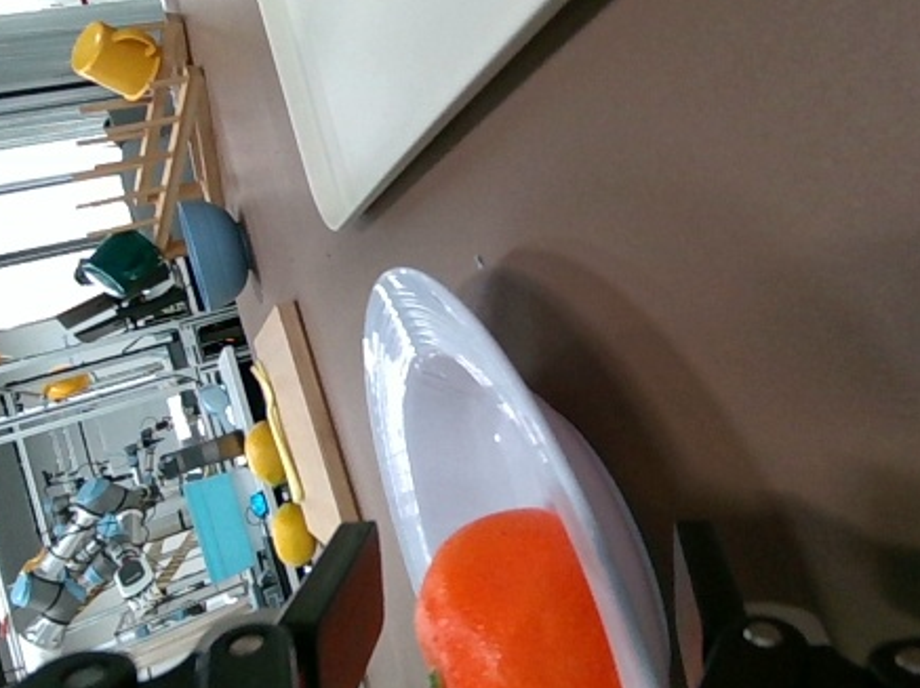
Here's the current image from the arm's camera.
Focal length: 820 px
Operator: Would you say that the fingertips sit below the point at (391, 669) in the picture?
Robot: No.
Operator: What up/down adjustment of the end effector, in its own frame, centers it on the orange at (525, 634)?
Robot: Down by 0.04 meters.
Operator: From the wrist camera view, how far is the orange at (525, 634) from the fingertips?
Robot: Approximately 0.06 meters.
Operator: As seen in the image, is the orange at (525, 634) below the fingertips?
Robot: Yes.
